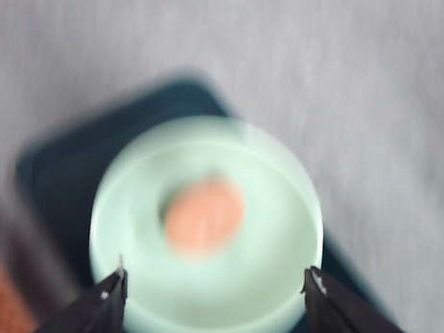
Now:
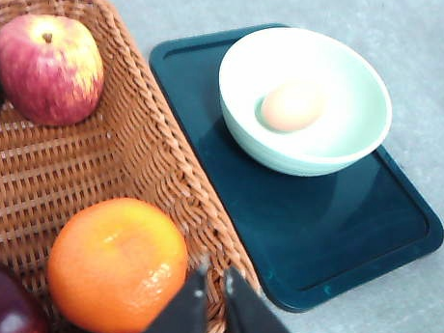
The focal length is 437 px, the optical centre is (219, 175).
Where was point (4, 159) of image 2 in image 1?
out of view
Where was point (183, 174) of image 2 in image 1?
out of view
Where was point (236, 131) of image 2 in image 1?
hidden
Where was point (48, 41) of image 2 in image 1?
out of view
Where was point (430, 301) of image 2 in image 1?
out of view
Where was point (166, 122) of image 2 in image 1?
out of view
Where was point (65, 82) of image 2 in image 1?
out of view
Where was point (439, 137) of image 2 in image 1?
[395, 195]
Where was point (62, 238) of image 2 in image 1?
out of view
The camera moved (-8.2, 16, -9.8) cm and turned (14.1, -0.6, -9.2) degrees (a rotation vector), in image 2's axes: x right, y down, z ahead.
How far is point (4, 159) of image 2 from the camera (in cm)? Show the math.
Match in image 1: out of view, so can't triangulate
Depth by eye ≈ 31.5 cm
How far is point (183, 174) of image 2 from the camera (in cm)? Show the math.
Match in image 1: out of view, so can't triangulate
Depth by eye ≈ 27.9 cm
